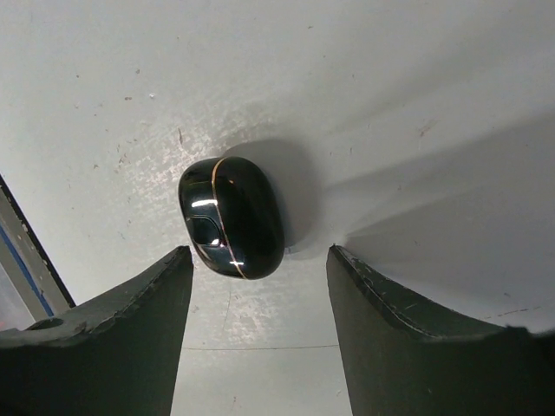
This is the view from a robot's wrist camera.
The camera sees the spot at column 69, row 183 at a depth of 254 millimetres.
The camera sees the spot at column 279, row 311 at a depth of 185 millimetres.
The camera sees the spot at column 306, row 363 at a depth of 190 millimetres.
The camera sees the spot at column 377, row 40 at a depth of 112 millimetres.
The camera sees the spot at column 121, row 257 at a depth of 254 millimetres.
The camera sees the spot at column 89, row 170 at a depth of 232 millimetres.
